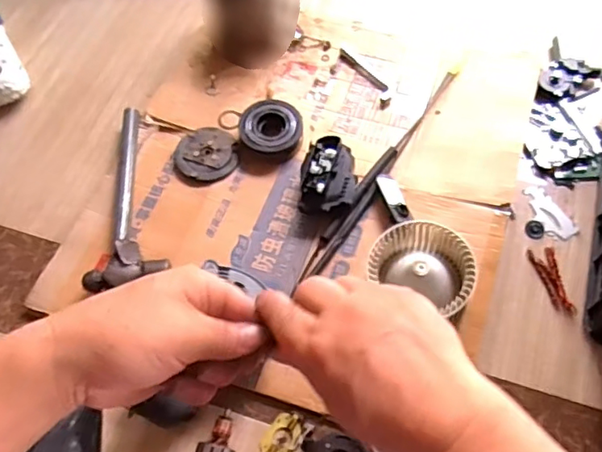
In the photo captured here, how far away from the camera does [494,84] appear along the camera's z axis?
0.967 metres

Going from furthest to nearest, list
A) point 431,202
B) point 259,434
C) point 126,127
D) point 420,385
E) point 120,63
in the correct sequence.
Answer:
point 120,63 → point 126,127 → point 431,202 → point 259,434 → point 420,385

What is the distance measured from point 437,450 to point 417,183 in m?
0.662

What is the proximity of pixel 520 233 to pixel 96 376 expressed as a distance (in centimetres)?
71.5

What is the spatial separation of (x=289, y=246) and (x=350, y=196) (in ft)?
0.393

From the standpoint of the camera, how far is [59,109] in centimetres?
103.8

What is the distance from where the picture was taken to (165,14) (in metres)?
1.144

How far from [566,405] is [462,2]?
0.791 meters

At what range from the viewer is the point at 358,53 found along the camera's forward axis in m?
1.044

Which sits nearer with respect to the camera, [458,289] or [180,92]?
[458,289]

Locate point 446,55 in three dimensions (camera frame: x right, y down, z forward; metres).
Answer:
(0.270, -0.315, 1.026)

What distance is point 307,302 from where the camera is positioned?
31.7cm

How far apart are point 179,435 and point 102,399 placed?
46.2 cm

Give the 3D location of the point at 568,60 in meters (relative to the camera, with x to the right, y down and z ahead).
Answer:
(0.478, -0.294, 0.979)

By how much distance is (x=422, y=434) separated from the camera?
0.272 meters

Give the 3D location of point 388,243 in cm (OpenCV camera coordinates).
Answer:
(12.2, 2.4, 77.8)

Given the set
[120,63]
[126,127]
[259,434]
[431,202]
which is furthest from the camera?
[120,63]

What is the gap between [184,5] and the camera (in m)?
1.158

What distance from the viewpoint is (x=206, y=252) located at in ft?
2.817

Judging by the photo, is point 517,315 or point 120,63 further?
point 120,63

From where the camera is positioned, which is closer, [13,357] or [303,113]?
[13,357]

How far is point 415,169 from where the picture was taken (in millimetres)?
912

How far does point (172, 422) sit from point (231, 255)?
0.819ft
